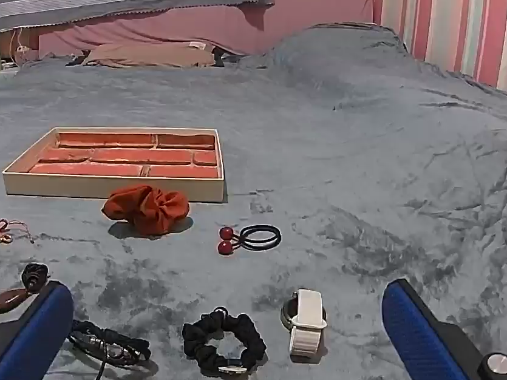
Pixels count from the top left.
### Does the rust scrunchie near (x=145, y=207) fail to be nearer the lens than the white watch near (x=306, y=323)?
Yes

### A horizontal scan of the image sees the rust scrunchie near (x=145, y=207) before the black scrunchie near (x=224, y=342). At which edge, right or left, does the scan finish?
Right

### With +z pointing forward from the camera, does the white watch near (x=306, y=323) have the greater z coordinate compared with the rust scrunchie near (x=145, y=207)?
No

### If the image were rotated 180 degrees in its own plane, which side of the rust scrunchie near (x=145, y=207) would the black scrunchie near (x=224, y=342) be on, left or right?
Left

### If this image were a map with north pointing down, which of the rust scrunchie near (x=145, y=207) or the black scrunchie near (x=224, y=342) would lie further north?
The black scrunchie

